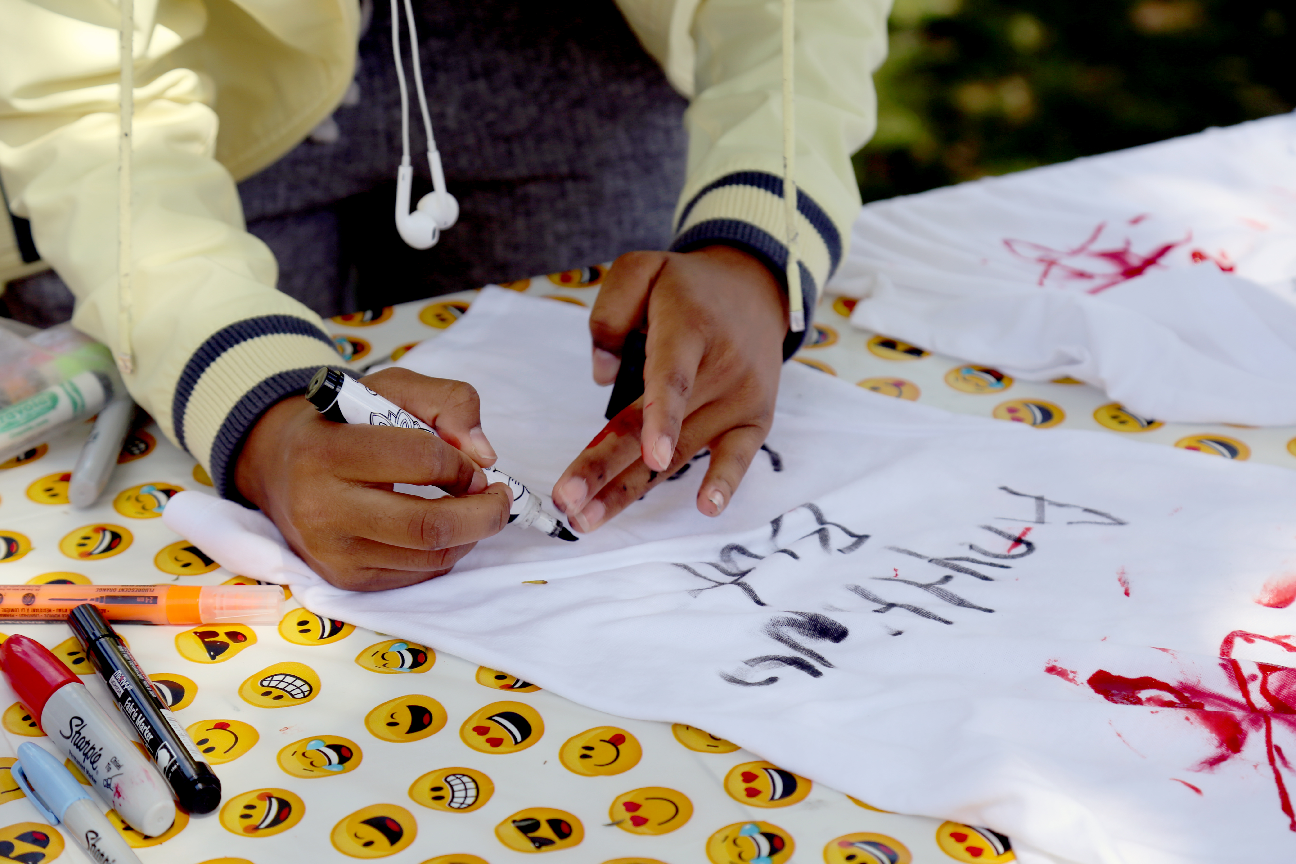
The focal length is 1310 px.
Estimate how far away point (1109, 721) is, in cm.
60.5
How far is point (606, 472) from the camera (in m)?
0.734
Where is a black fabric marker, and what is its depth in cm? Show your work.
Pixel: (148, 713)
Endpoints: (78, 606), (210, 811)
Span in pixels = sqrt((210 - 78)^2 + (811 - 606)^2) = 244 px
Actual span ≈ 11.5 cm
Depth = focal length * actual span / span in pixels = 1310 * 11.5 / 244 = 61.7 cm
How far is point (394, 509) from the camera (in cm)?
66.7
